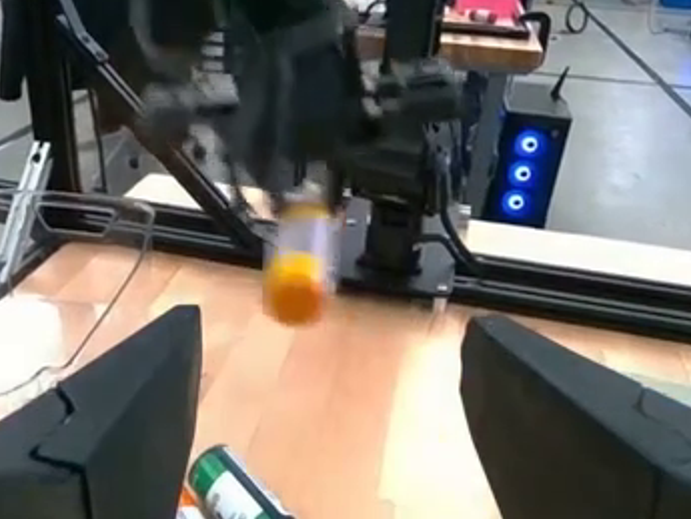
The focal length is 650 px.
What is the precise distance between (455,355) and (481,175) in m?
1.606

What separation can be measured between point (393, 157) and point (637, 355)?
0.275 metres

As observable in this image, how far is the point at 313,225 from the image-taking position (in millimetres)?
392

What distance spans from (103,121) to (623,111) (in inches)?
158.91

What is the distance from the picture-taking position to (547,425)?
0.082 meters

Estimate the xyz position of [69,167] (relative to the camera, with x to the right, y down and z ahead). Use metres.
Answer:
(-0.293, -0.097, 0.659)

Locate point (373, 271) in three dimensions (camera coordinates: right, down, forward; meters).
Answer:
(0.026, 0.011, 0.648)

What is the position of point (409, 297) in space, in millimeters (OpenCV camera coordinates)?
(60, 36, 640)

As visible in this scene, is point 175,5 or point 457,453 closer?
point 175,5

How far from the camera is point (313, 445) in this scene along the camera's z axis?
475mm

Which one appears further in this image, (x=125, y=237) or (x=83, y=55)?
(x=125, y=237)

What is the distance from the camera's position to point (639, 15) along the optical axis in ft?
20.326

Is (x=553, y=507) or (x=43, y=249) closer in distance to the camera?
(x=553, y=507)

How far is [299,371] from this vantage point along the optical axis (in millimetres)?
543

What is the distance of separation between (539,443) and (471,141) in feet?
6.702

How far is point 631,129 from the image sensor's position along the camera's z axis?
385.4 cm

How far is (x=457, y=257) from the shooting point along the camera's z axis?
0.675 m

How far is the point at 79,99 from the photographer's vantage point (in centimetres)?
62.8

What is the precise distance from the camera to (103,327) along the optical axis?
1.867 feet

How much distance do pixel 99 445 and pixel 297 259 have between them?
0.314 meters

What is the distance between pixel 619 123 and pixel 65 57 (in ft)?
12.605

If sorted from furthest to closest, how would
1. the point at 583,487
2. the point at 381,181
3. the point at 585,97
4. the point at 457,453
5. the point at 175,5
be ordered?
the point at 585,97 → the point at 381,181 → the point at 457,453 → the point at 175,5 → the point at 583,487

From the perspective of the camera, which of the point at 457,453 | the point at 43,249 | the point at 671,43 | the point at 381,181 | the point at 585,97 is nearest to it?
the point at 457,453
